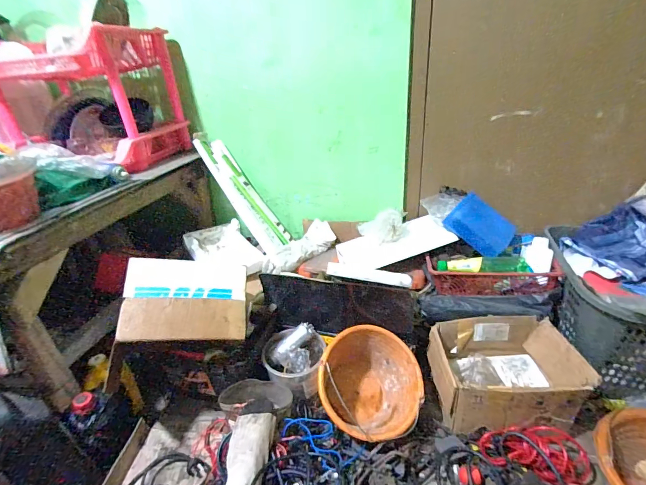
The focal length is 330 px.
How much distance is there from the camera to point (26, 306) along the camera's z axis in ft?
2.122

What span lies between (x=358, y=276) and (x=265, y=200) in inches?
21.49

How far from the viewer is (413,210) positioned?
1.111m

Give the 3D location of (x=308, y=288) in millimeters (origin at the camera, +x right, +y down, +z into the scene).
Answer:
(-40, 130, 936)

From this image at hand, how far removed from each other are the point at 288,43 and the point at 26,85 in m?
0.761

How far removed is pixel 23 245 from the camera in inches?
24.93

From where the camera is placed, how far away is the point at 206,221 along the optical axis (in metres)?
1.225

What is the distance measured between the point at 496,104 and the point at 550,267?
46.4 cm

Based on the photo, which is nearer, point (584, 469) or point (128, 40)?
point (584, 469)

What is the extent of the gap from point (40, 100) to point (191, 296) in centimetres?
83.0

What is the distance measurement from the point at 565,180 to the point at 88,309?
135.8 cm

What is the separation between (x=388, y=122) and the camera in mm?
982

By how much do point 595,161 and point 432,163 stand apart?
431 millimetres

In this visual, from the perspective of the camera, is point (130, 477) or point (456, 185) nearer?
point (130, 477)

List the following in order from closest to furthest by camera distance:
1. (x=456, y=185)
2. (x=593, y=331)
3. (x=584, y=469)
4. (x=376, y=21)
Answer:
1. (x=584, y=469)
2. (x=593, y=331)
3. (x=376, y=21)
4. (x=456, y=185)

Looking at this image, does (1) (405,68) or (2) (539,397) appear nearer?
(2) (539,397)

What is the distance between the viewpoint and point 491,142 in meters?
0.960

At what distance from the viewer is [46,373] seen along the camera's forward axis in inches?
28.52

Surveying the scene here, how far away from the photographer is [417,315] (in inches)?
37.77

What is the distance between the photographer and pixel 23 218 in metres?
0.656

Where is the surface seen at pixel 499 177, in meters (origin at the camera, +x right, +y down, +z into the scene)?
(0.533, -0.194, 1.001)

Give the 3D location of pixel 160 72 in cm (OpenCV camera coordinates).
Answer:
(-50.9, -53.4, 104.2)

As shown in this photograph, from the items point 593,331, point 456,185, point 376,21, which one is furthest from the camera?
point 456,185
